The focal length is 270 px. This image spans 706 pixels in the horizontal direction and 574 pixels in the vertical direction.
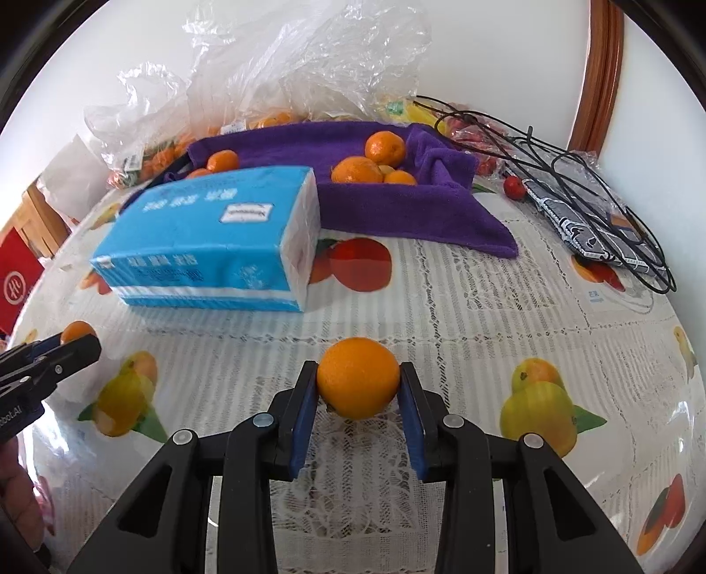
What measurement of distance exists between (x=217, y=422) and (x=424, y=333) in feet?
0.397

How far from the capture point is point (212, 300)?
0.149 meters

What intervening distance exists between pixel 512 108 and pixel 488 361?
1.682 ft

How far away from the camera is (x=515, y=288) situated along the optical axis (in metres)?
0.170

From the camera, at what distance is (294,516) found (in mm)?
85

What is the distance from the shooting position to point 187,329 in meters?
0.149

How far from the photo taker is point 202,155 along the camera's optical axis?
30.3 centimetres

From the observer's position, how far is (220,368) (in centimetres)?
13.4

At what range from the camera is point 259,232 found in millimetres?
118

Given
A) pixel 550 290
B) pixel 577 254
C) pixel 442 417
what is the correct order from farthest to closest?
pixel 577 254 → pixel 550 290 → pixel 442 417

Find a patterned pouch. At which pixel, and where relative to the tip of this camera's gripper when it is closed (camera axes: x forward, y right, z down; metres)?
(576,227), offset (0.062, 0.208, -0.106)

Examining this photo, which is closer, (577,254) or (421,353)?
(421,353)

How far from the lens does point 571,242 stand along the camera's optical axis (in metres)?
0.194

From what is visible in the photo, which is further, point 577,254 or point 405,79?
point 405,79

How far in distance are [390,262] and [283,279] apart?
8.1cm

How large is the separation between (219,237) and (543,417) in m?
0.191

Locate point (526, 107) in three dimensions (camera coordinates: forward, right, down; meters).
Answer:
(0.353, 0.327, -0.374)

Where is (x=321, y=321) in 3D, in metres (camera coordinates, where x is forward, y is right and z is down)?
(0.154, -0.021, 0.012)

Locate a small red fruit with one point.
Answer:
[514,188]
